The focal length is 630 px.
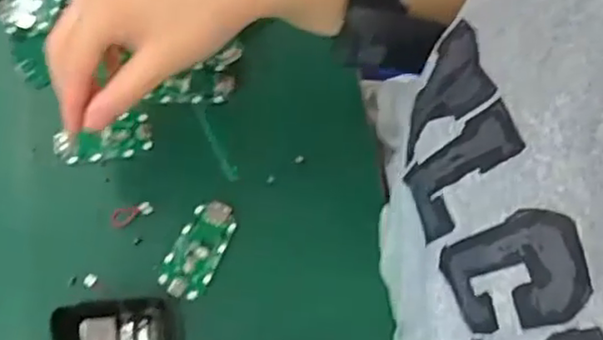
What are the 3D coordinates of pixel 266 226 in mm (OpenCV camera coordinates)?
(-25, 38, 436)

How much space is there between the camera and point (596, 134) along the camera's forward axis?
0.221m

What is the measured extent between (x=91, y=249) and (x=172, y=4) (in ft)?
0.808

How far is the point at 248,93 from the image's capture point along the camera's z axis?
0.451 m

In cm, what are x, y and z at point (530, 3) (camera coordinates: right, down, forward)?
(8.2, -6.1, 23.7)

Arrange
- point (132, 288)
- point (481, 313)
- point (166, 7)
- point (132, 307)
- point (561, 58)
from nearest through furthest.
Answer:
1. point (561, 58)
2. point (481, 313)
3. point (166, 7)
4. point (132, 307)
5. point (132, 288)

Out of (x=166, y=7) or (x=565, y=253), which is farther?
(x=166, y=7)

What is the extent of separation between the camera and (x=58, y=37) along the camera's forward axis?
0.319 meters

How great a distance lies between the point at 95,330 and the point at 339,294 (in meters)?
0.161

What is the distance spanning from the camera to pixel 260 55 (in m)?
0.447

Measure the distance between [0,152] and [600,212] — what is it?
1.294ft

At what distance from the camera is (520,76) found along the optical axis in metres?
0.242

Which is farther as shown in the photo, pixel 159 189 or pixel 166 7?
pixel 159 189

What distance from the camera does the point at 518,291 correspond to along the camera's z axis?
9.92 inches

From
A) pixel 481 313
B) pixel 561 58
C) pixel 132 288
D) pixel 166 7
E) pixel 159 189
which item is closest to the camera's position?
pixel 561 58

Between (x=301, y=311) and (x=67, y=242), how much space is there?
7.58 inches

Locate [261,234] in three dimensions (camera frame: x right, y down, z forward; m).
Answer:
(-0.028, 0.044, 0.434)

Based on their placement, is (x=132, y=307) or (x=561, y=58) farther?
(x=132, y=307)

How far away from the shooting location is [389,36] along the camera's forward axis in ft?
1.132

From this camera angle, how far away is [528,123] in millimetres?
240

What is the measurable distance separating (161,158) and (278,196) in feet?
0.279

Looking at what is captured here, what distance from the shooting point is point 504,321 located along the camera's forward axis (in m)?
0.259

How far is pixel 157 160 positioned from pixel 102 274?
0.402ft
